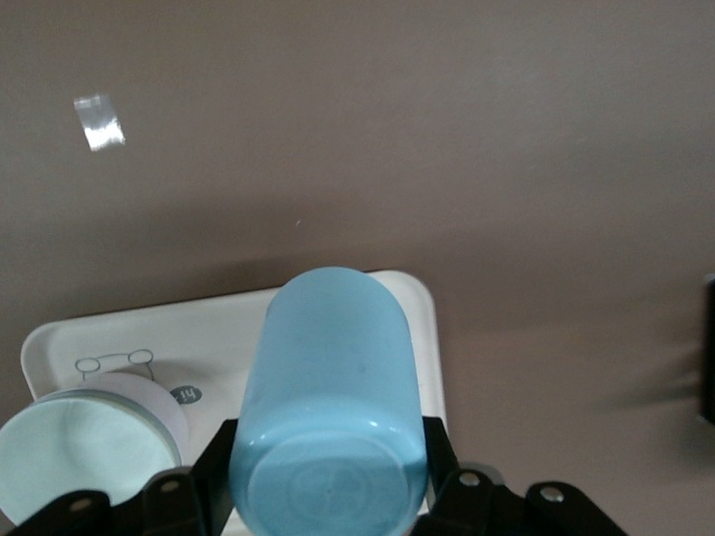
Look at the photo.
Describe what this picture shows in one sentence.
A black gripper holds a light blue cup above a white tray with a small line drawing on it, next to a pale whitish cup, on a plain brownish-grey surface with a shiny piece of tape stuck to it.
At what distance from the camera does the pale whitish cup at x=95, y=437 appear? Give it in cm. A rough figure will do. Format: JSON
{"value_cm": 33}
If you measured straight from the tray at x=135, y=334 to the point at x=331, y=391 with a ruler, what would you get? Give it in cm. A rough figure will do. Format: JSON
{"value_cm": 26}
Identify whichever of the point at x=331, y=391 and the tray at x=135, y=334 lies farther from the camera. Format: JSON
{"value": "tray"}
